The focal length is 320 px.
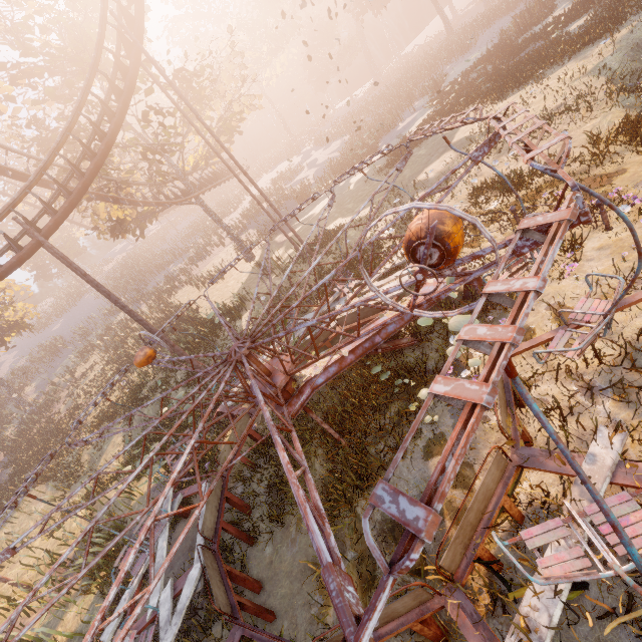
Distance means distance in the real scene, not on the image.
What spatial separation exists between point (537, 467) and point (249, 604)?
527cm

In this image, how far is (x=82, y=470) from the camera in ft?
59.6

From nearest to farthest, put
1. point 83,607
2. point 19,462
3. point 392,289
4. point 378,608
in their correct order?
point 378,608
point 392,289
point 83,607
point 19,462

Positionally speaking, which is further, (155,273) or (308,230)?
(155,273)

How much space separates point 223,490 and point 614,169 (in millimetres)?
12335

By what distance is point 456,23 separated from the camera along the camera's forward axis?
56094 mm

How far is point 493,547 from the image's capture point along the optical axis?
4238 mm

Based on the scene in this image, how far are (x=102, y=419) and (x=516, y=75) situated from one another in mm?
29918

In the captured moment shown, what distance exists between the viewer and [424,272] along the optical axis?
2.32 meters

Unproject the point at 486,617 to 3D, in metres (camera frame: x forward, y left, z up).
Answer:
(3.84, -1.97, -3.54)

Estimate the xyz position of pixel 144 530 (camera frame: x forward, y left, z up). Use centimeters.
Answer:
(300, 165, -196)

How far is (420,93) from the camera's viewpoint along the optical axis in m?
34.3

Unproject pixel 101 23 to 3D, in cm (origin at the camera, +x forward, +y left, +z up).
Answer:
(1114, 761, 1032)

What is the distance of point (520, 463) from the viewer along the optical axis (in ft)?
13.4

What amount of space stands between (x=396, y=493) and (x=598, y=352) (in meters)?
5.46

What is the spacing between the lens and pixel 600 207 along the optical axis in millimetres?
6430

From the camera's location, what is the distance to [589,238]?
269 inches

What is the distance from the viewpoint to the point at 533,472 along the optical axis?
455 centimetres

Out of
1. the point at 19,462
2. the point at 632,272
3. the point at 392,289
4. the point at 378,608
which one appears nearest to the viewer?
the point at 378,608

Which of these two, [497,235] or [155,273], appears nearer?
[497,235]

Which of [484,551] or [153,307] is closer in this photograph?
[484,551]

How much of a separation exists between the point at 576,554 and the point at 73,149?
96.7ft

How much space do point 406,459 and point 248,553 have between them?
4.66 m
